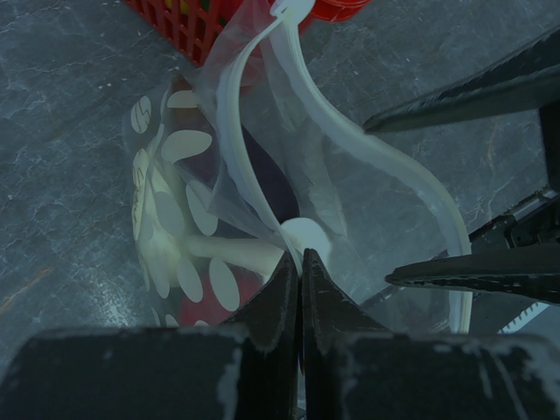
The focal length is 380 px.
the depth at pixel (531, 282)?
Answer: 11.1 cm
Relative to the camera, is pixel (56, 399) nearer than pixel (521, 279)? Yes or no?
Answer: yes
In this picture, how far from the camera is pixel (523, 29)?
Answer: 48.7 cm
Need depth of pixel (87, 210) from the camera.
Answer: 32.9 cm
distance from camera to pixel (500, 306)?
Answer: 43.6 cm
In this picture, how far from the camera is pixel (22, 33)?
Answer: 32.6 cm
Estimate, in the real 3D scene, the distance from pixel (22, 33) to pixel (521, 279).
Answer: 39.6 cm
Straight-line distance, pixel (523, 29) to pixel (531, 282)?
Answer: 52.5 cm
